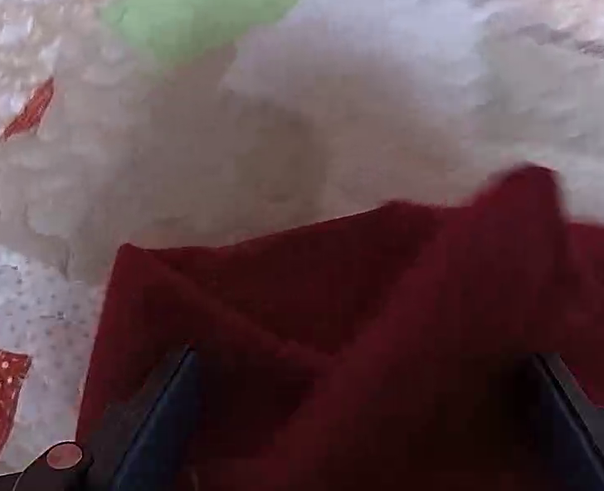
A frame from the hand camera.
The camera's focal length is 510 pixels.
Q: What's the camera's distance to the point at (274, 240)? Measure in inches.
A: 5.7 in
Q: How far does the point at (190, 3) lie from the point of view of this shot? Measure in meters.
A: 0.205 m
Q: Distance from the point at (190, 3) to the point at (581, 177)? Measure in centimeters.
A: 18.3 cm
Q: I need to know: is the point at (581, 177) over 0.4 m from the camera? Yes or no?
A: no
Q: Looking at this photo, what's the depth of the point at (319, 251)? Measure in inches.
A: 5.6 in
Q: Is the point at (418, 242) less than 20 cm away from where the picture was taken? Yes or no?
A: yes
